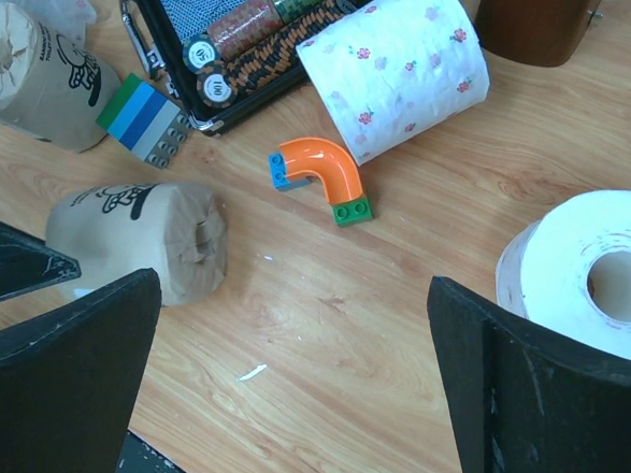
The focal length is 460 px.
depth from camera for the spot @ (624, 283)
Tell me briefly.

About 10.6 inches from the camera.

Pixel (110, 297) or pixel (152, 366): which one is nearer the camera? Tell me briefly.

Pixel (110, 297).

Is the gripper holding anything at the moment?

No, there is nothing held between its black jaws.

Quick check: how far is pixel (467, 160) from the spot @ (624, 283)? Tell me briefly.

About 6.7 inches, straight-line.

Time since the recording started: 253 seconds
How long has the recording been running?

The recording has been running for 253 seconds.

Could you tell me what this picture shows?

It shows a wooden surface seen past dark gripper jaws, with several wrapped and unwrapped paper rolls, some colourful toy bricks, an open black case of chips and a brown container.

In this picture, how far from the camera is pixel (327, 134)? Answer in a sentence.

The camera is 17.2 inches from pixel (327, 134).

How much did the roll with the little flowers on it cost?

Can't tell from the photo.

